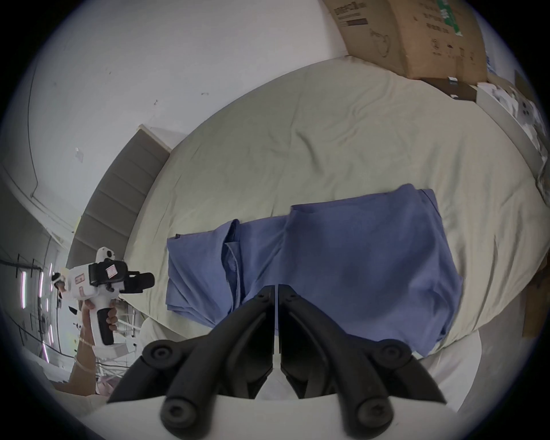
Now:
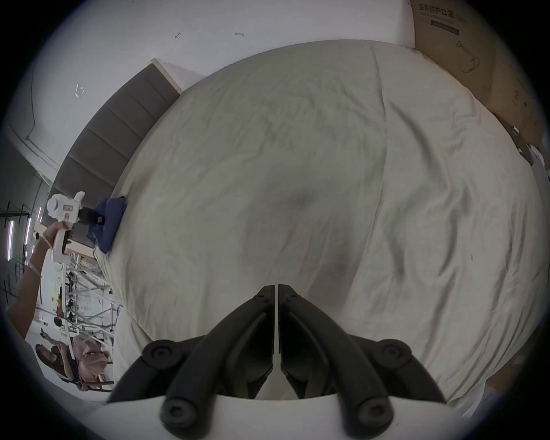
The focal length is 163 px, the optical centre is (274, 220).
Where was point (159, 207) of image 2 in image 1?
[165, 241]
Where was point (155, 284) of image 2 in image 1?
[164, 289]
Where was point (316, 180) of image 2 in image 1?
[243, 202]
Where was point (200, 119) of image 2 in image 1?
[186, 177]
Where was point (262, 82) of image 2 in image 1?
[223, 139]
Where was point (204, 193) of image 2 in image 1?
[190, 225]
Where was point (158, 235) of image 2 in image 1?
[165, 259]
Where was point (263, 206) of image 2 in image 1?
[218, 224]
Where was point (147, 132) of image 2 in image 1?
[149, 189]
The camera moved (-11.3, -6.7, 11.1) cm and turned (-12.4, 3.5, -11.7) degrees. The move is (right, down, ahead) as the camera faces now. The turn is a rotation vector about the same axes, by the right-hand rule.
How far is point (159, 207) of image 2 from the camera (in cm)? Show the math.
Same point in image 1: (165, 241)
Lens distortion: too large to triangulate
Estimated depth: about 27.7 cm
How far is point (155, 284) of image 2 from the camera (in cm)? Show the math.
Same point in image 1: (164, 289)
Lens distortion: too large to triangulate
Estimated depth: about 21.2 cm
